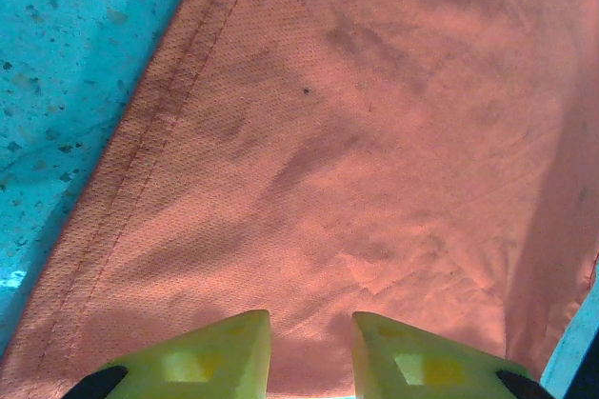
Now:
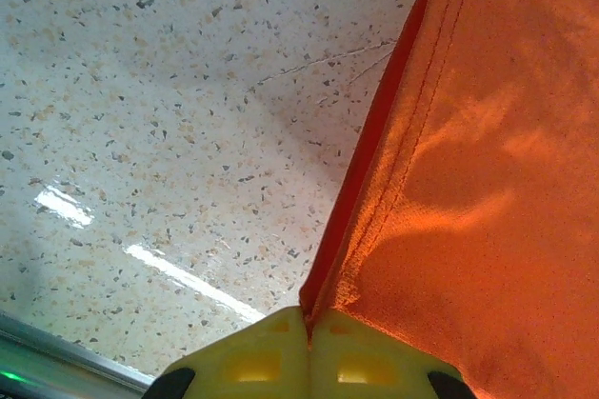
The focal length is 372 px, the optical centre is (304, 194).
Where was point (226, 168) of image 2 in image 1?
out of view
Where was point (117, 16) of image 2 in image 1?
out of view
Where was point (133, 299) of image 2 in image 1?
out of view
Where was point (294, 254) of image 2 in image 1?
hidden
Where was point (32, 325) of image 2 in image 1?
out of view
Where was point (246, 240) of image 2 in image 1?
out of view
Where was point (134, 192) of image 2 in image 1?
out of view
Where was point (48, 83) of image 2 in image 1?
out of view
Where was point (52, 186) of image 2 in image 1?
out of view
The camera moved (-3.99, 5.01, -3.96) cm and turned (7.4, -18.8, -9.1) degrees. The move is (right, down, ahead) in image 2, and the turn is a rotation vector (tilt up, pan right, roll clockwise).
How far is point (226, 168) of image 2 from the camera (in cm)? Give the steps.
Same point in image 1: out of view, so can't triangulate
Estimated depth ≈ 15.9 cm
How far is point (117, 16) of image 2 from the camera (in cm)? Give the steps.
Same point in image 1: out of view, so can't triangulate
Estimated depth ≈ 13.5 cm
